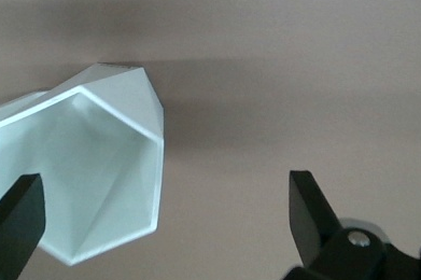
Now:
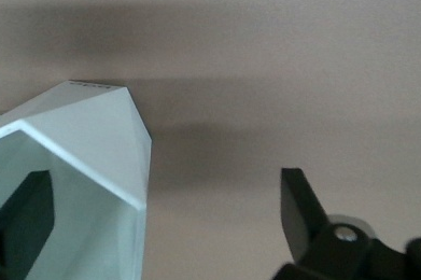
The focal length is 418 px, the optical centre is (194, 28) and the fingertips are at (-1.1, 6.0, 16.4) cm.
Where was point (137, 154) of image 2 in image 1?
[156, 113]
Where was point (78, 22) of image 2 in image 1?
[103, 15]
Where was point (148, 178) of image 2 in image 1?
[163, 132]
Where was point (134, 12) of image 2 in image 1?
[149, 4]
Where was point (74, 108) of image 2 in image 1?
[111, 80]
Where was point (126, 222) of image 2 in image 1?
[148, 161]
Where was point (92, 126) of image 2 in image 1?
[121, 93]
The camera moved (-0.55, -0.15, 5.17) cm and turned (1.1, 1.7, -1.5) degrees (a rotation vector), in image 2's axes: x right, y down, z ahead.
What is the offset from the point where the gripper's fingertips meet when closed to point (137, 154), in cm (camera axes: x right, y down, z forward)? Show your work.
Same point in image 1: (156, 113)
Lens distortion: small
With the camera's turn undone = (156, 113) rotated by (-1.1, -1.7, 1.5) degrees = (141, 120)
Parallax in y = 120 - 154 = -34 px
Pixels from centre = 120 - 28 = 92 px
Depth = (focal length * move down - pixels from centre * move ahead) / parallax = (418 * (-0.15) - 92 * 5.17) / (-34) = (-62.7 - 475.64) / (-34) = -538.34 / (-34) = 15.8 cm
Right of the camera = (x - centre x) * depth / focal length = (137 - 194) * 15.8 / 418 = -2.2 cm
Down from the camera = (y - centre y) * depth / focal length = (154 - 28) * 15.8 / 418 = 4.8 cm
Offset = (right, down, depth) - fingertips = (-2.2, 4.8, 15.8) - (-1.1, 6.0, 16.4) = (-1.1, -1.2, -0.6) cm
If I closed now, would that point be between the fingertips? maybe
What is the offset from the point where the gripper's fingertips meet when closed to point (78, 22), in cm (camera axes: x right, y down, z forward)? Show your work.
Same point in image 1: (103, 15)
Lens distortion: small, but the shift is too small to rely on once the turn is undone
Depth by eye ~ 21.3 cm
Right of the camera = (x - centre x) * depth / focal length = (78 - 194) * 21.3 / 418 = -5.9 cm
Down from the camera = (y - centre y) * depth / focal length = (22 - 28) * 21.3 / 418 = -0.3 cm
Offset = (right, down, depth) - fingertips = (-5.9, -0.3, 21.3) - (-1.1, 6.0, 16.4) = (-4.8, -6.3, 4.9) cm
If I closed now, would that point be between the fingertips? no
